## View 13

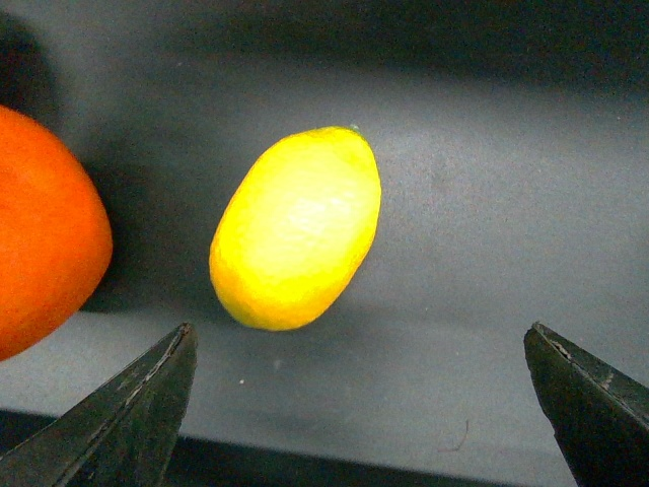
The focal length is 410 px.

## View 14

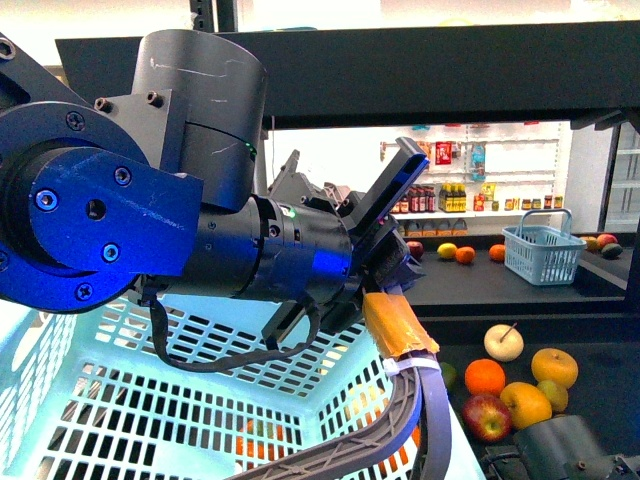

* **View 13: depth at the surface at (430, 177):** 7 in
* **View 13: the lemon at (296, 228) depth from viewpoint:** 5 in
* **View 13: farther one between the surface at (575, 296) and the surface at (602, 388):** the surface at (575, 296)
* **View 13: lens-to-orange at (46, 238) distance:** 5 in
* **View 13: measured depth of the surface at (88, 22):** 8 in
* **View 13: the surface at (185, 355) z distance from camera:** 4 in
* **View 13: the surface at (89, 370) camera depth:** 7 in
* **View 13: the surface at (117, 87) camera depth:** 7 in
